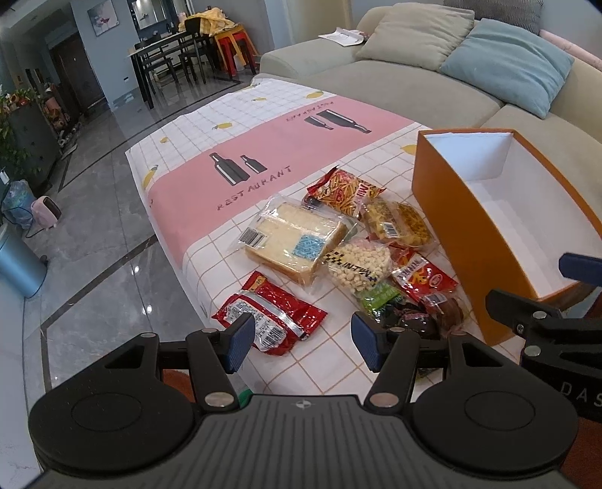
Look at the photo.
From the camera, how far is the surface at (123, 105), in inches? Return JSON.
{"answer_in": 127.3}
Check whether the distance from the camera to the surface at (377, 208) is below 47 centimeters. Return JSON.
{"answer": true}
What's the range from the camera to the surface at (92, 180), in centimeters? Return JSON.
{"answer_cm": 165.4}
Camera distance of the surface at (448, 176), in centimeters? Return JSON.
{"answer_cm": 30.8}
